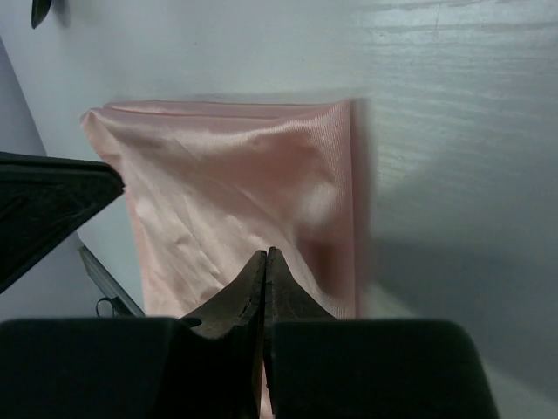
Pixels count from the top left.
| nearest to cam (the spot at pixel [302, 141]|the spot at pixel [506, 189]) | spot at pixel [506, 189] |
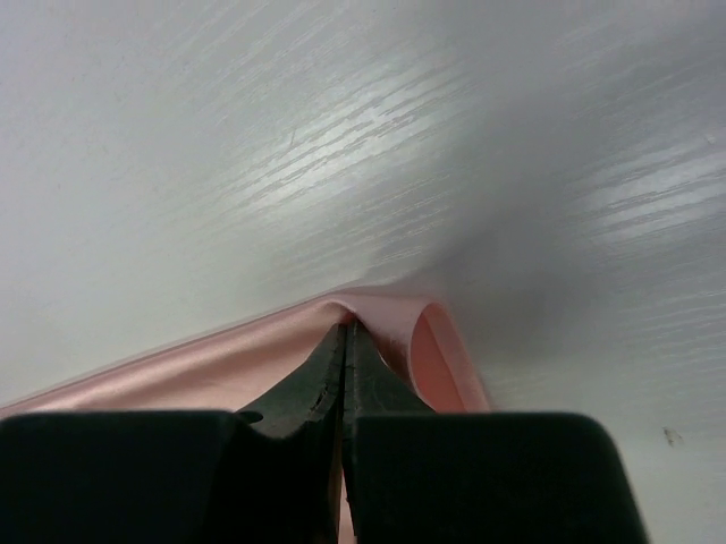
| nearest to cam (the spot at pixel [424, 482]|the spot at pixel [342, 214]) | spot at pixel [424, 482] |
